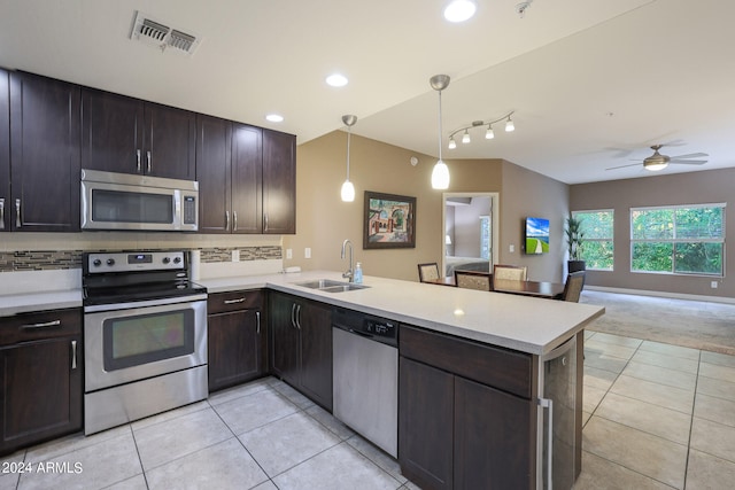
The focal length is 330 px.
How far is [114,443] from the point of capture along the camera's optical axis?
80.5 inches

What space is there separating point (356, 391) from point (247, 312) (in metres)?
1.27

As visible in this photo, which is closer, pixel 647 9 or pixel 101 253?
pixel 647 9

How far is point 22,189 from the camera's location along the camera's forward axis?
213 cm

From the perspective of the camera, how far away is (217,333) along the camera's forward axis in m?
2.63

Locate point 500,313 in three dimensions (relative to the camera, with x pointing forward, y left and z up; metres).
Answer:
(1.71, -0.69, -0.36)

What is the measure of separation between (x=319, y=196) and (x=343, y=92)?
61.8 inches

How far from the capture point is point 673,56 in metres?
2.49

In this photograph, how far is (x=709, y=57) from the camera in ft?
8.23

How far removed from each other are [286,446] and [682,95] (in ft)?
15.2

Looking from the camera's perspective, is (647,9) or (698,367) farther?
(698,367)

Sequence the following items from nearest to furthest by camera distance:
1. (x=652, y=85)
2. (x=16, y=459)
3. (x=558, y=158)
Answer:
(x=16, y=459), (x=652, y=85), (x=558, y=158)

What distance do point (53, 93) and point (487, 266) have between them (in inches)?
236

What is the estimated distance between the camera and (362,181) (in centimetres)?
434

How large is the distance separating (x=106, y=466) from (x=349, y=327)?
5.11ft

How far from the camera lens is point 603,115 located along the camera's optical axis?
369 centimetres

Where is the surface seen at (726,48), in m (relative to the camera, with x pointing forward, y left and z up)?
(2.38, -2.62, 1.43)

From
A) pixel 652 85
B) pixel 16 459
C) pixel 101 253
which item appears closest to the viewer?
pixel 16 459

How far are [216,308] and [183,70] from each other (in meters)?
1.72

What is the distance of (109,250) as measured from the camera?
8.57 ft

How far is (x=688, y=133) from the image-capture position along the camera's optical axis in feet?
14.2

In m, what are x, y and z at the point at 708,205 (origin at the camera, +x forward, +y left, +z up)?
(6.70, -6.99, 0.80)
